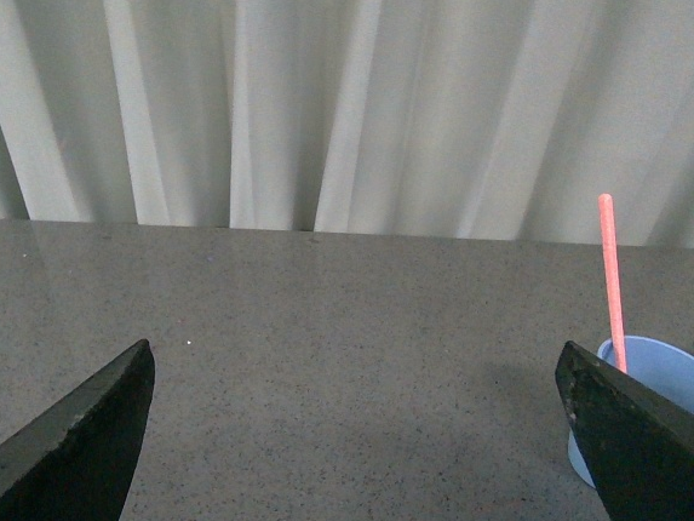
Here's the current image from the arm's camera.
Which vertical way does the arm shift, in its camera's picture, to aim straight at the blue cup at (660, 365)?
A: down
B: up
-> A: down
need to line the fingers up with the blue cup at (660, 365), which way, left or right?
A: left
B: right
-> B: right
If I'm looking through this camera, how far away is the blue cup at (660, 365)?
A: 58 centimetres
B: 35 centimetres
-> B: 35 centimetres
